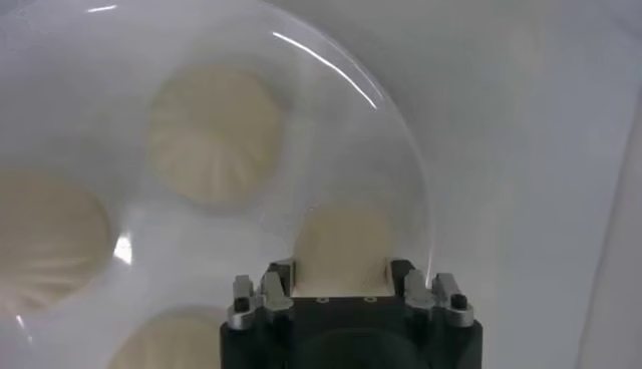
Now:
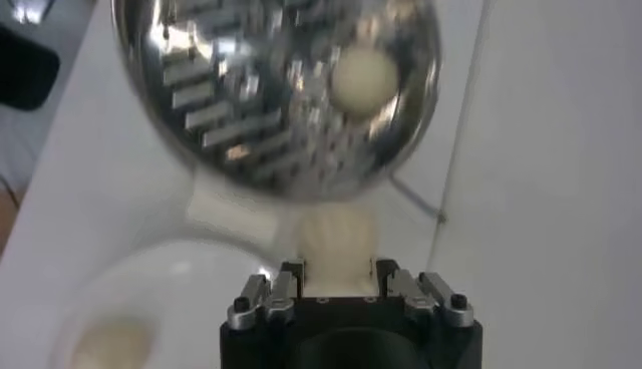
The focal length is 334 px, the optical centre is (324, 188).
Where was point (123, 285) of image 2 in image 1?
[27, 95]
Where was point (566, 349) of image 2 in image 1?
out of view
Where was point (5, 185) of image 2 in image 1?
out of view
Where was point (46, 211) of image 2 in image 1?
out of view
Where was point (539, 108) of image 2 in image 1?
out of view
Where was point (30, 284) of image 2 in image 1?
out of view
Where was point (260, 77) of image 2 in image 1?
out of view
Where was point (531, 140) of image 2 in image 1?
out of view
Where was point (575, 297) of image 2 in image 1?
out of view
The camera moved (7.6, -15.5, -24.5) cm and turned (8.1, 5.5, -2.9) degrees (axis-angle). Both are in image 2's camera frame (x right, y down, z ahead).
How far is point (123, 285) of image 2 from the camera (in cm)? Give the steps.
Match in image 1: (27, 95)
Lens distortion: small
With the camera's turn undone = (27, 95) rotated by (-8.1, -5.5, 2.9) degrees = (-20, 121)
Shift in y = 121 - 285 = -164 px
Pixels from centre = 121 - 188 = -67 px
Depth = (focal length · move down - pixels from centre · move ahead) / shift = (334 · (-15.5) - (-67) · (-24.5)) / (-164) = (-5177 - 1641.5) / (-164) = -6818.5 / (-164) = 41.6 cm
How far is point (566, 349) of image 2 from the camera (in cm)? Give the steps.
Match in image 1: out of view, so can't triangulate
Estimated depth ≈ 65.3 cm
